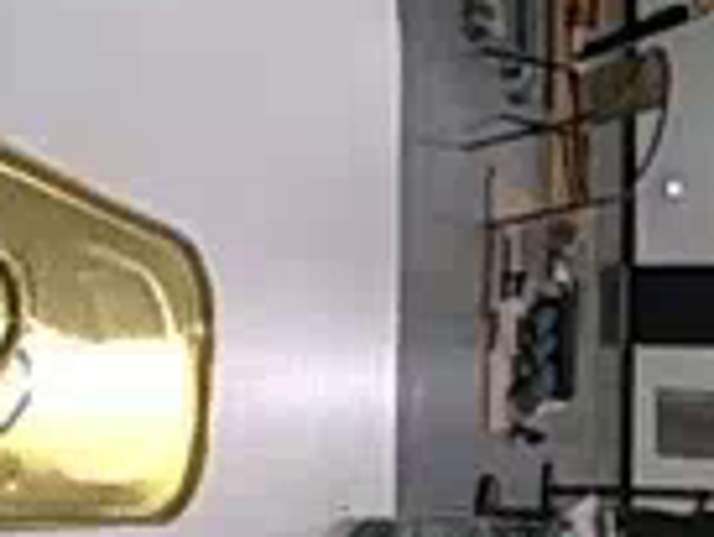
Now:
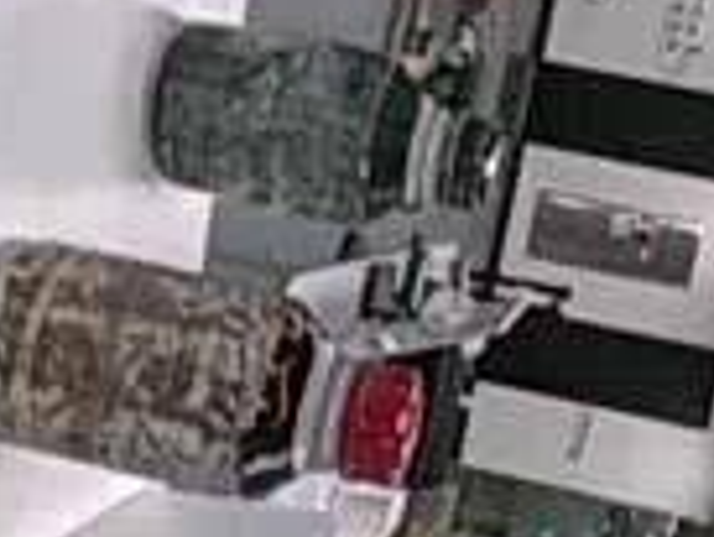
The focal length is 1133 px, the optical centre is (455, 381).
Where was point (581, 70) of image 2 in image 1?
[674, 267]
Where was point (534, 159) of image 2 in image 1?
[645, 360]
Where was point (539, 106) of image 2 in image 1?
[639, 310]
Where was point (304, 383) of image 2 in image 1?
out of view
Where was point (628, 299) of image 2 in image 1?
out of view
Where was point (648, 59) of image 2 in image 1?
out of view
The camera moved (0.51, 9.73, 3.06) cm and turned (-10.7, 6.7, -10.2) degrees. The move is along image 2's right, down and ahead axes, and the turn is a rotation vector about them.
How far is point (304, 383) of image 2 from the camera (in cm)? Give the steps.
In image 1: out of view, so can't triangulate
Depth ≈ 32.7 cm
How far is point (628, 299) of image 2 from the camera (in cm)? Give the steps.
In image 1: out of view, so can't triangulate
Depth ≈ 860.7 cm
